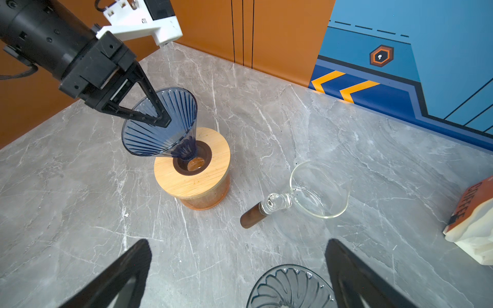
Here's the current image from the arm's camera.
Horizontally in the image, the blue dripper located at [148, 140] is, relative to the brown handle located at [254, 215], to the left.
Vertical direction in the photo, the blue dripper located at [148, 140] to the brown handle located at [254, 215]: down.
